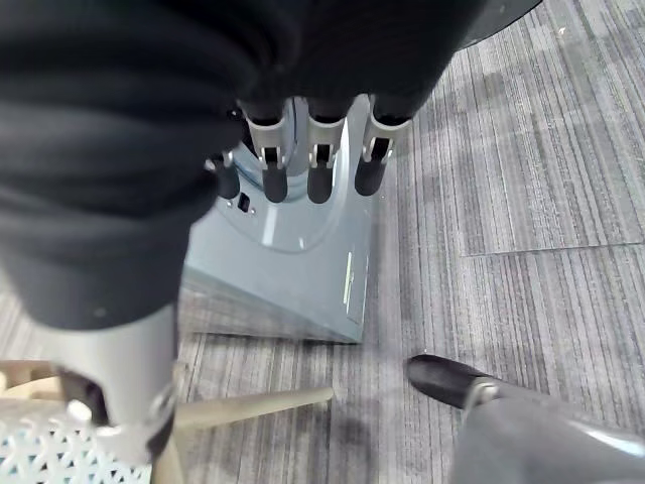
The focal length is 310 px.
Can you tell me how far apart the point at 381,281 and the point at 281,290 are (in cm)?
31.1

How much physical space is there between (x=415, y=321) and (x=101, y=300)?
1.807 feet

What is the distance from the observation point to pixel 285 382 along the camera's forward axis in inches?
24.65

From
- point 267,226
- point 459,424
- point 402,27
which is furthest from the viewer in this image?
point 459,424

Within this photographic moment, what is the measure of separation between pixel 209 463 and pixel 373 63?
77.3cm

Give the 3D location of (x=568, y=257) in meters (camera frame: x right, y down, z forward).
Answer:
(0.394, -0.005, 0.494)

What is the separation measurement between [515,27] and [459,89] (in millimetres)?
181

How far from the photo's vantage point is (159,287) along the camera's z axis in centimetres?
7.1

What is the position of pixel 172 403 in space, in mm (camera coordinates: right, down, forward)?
(-43, 43, 94)

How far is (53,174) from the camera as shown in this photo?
0.05 meters

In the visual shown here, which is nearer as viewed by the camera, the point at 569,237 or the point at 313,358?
the point at 569,237

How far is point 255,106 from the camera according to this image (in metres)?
0.12

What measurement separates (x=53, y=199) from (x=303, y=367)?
60.9 cm

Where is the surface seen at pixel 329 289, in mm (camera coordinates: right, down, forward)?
(19, 43, 455)

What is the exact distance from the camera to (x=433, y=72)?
77mm

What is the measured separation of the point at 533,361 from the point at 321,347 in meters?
0.34

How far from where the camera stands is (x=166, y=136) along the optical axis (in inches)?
2.14

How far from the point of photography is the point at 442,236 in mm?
590

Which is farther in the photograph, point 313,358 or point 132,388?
point 313,358

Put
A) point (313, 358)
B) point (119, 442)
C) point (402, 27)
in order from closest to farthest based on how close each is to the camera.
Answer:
1. point (402, 27)
2. point (119, 442)
3. point (313, 358)

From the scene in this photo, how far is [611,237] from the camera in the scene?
18.80 inches

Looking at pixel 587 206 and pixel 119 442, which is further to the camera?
pixel 587 206

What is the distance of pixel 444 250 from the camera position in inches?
22.79
